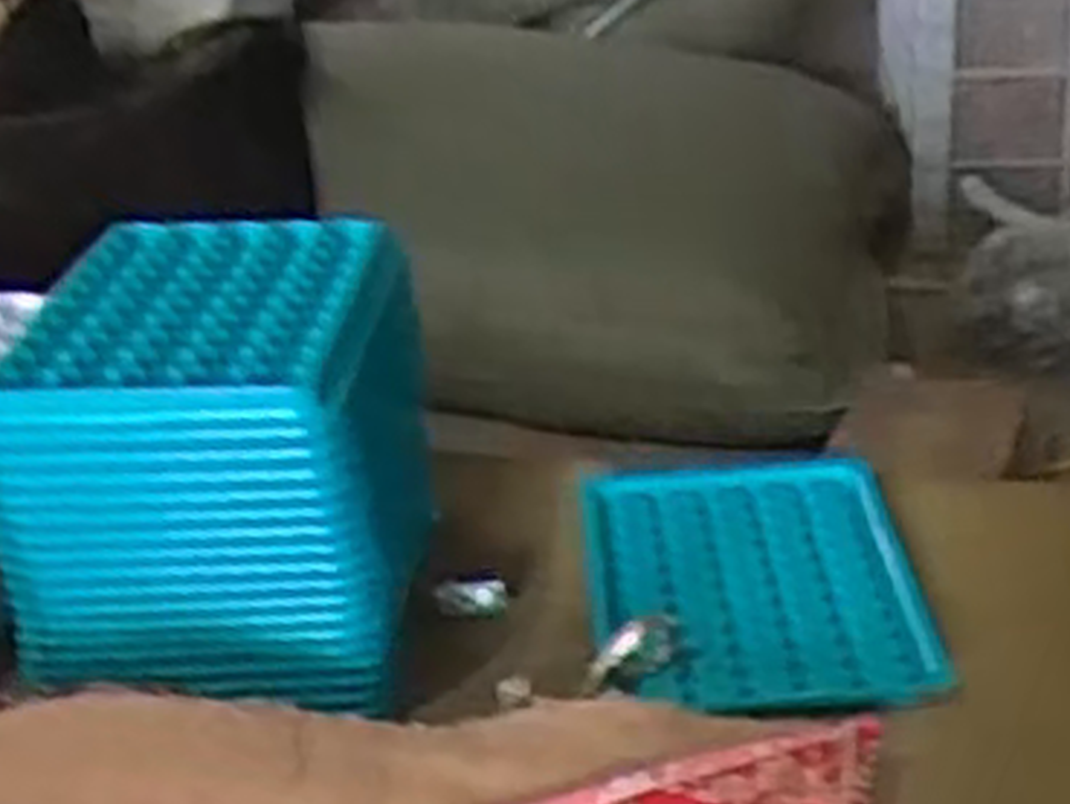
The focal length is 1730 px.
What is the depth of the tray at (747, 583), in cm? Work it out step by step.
Edge pixels: (586, 592), (925, 592)
Actual size ≈ 10.3 cm
Size in pixels = 925 - 586 = 339 px
Distance = focal length · actual size / size in pixels = 1730 · 10.3 / 339 = 52.6 cm
